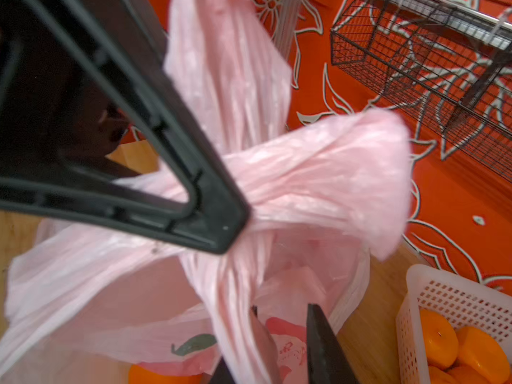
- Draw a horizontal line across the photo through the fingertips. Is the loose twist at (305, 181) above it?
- Yes
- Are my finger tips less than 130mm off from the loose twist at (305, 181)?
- Yes
